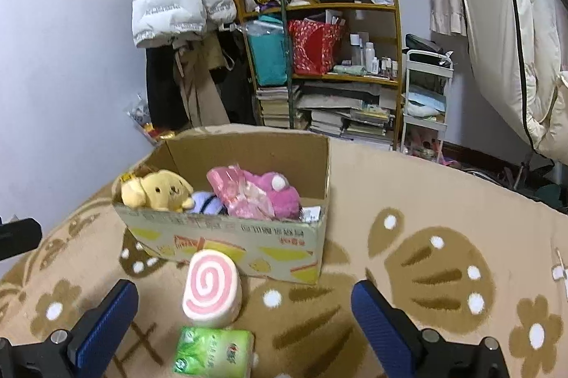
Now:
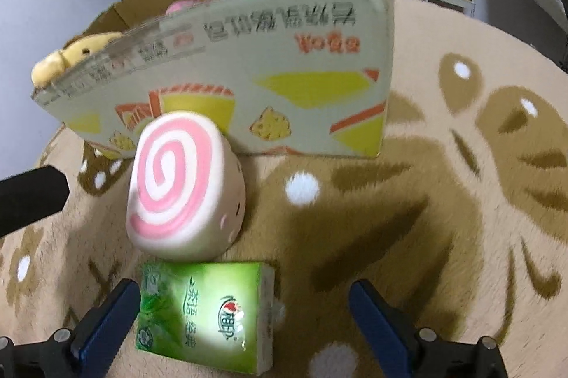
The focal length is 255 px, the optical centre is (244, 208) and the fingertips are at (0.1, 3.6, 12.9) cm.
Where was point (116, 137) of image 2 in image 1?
[164, 247]
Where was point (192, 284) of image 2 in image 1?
[214, 338]
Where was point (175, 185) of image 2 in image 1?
[213, 290]
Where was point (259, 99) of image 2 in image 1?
[257, 254]
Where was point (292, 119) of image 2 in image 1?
[271, 264]
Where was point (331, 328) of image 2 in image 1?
[281, 367]
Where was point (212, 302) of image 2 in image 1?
[224, 346]
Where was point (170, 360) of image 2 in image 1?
out of view
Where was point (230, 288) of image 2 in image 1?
[233, 341]
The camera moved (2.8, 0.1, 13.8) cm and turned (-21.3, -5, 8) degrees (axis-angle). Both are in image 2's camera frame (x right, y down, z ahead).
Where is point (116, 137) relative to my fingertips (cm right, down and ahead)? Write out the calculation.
Match in image 1: (164, 247)
Lens distortion: too large to triangulate
Estimated depth ≈ 18.1 cm
Right of the camera ≈ -10.3 cm
Down from the camera ≈ -5.8 cm
From the fingertips = (right, down, depth) - fingertips = (-10.3, -5.8, 18.1) - (0.1, 3.6, 12.9) = (-10.4, -9.4, 5.2) cm
If I closed now, would that point be between the fingertips? no
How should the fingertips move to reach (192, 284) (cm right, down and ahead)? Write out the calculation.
Match in image 1: (214, 338)
Lens distortion: significant, but it mostly cancels in the depth
Without the rotation = (214, 338) rotated by (21.3, 5, -8) degrees = (249, 235)
Shift in x = 249 - 192 = 57 px
Pixels from centre = 249 - 244 = 5 px
Depth = (focal length · move right - pixels from centre · move ahead) / shift = (255 · 2.8 - 5 · 13.8) / 57 = (714 - 69) / 57 = 645 / 57 = 11.3 cm
Right of the camera ≈ -2.4 cm
Down from the camera ≈ 3.5 cm
From the fingertips = (right, down, depth) - fingertips = (-2.4, 3.5, 11.3) - (0.1, 3.6, 12.9) = (-2.5, -0.1, -1.6) cm
If I closed now, would that point be between the fingertips? maybe
